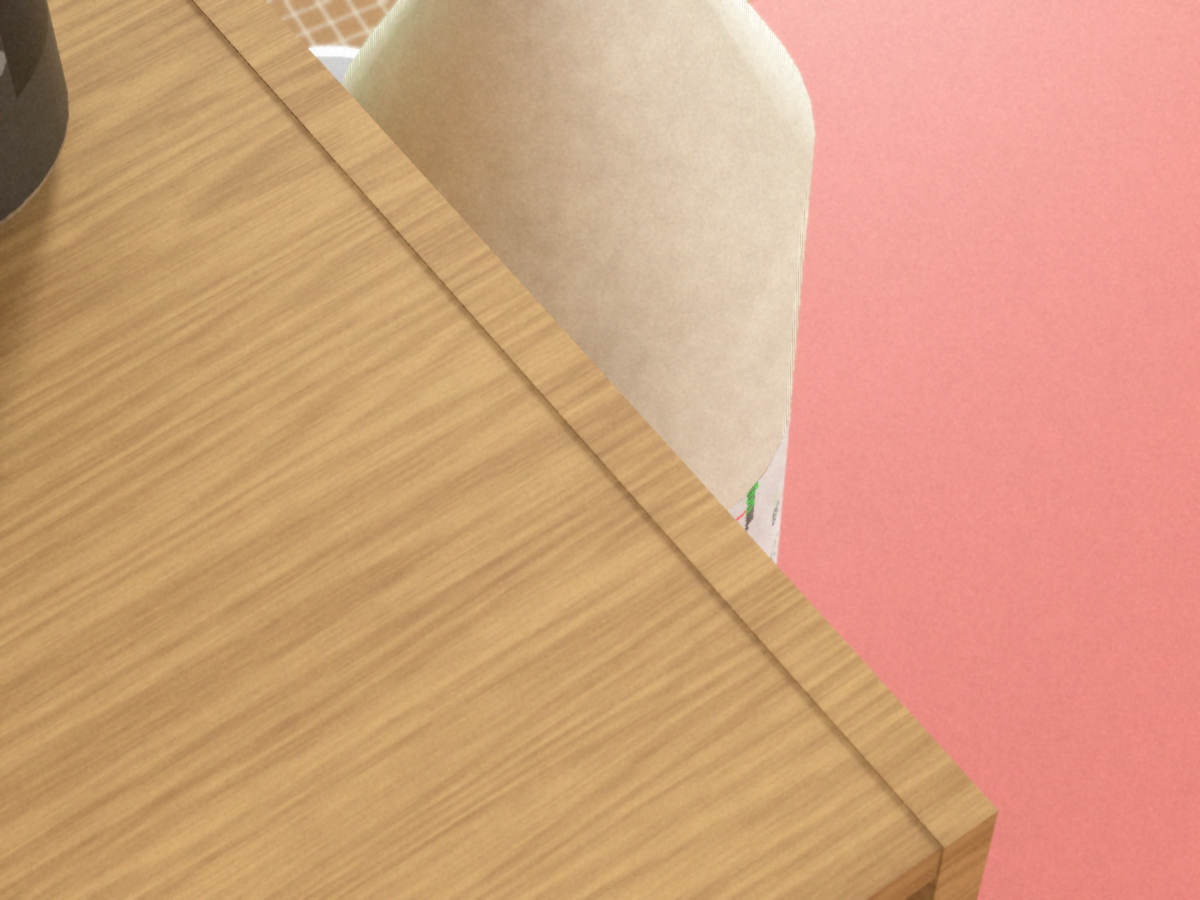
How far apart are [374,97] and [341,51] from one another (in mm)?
224

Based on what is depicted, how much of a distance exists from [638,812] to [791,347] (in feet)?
0.678

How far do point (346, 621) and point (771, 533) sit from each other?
0.236m

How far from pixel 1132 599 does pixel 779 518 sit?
0.162m

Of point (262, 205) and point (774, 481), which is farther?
point (774, 481)

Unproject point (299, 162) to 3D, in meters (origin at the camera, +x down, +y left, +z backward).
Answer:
(-0.042, 0.044, -0.428)

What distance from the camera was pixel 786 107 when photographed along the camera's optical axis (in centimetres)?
51.8

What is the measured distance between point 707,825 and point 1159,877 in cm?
35.9

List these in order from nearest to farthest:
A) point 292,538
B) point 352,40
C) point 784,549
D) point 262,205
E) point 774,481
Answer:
point 292,538 < point 262,205 < point 774,481 < point 784,549 < point 352,40

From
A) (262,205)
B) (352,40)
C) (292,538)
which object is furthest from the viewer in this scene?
(352,40)

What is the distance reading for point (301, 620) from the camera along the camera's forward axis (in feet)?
1.260

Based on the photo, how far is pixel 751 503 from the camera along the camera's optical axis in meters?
0.583

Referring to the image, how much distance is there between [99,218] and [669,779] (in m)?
0.122

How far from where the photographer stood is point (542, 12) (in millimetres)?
478

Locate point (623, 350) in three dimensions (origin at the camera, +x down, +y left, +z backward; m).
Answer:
(-0.017, -0.004, -0.512)

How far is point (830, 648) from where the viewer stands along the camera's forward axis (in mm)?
381

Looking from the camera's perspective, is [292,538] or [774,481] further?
[774,481]

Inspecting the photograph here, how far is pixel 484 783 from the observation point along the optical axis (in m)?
0.371

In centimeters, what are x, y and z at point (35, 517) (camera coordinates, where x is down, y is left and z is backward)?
(0.9, 7.6, -39.3)

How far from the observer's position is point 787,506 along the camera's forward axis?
2.495ft

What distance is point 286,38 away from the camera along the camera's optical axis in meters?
0.441

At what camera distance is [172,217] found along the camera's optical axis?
1.386 feet
